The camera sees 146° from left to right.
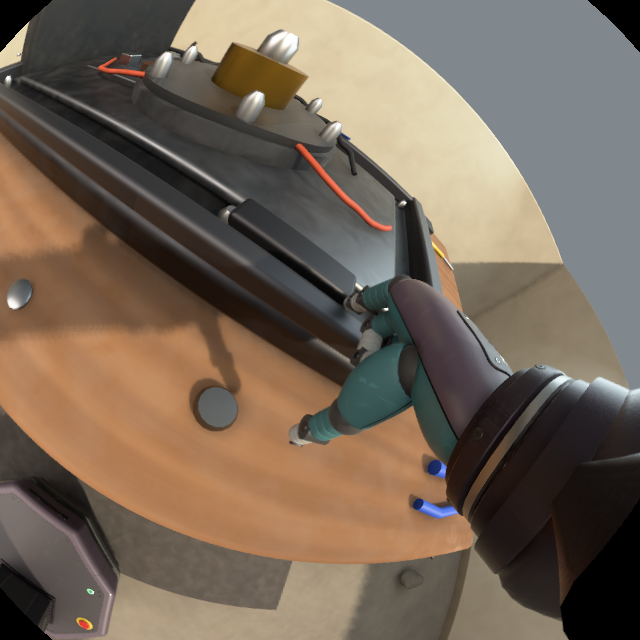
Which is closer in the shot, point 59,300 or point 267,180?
point 59,300

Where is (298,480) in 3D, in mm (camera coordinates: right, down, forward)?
(-21, 153, 206)

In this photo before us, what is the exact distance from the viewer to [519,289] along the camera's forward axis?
7.482 feet

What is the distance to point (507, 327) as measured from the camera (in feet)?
7.341

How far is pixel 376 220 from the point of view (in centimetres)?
39.8

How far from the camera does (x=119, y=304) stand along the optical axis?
0.581 feet

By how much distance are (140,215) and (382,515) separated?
40.4 centimetres

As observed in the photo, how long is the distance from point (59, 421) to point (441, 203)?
8.330 feet

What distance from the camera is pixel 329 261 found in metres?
0.239

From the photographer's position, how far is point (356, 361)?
0.538 ft

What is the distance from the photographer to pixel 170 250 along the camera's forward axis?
18.6 centimetres

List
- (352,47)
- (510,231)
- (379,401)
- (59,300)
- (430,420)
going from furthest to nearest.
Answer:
1. (510,231)
2. (352,47)
3. (59,300)
4. (379,401)
5. (430,420)

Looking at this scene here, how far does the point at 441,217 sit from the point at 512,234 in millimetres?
797

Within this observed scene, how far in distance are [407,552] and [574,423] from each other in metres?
0.352

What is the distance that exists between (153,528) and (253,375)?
87.9 cm

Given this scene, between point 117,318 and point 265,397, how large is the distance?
0.158 m

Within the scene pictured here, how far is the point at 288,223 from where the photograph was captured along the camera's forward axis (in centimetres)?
24.6

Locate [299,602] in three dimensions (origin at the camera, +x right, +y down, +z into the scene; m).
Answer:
(-0.090, 1.237, 0.590)

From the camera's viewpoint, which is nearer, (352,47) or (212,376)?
(212,376)

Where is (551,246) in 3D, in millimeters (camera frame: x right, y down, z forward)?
(2453, -779, 1777)

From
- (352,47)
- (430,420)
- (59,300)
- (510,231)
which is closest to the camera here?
(430,420)

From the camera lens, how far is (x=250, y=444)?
0.651 ft

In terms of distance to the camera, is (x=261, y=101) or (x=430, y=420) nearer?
(x=430, y=420)
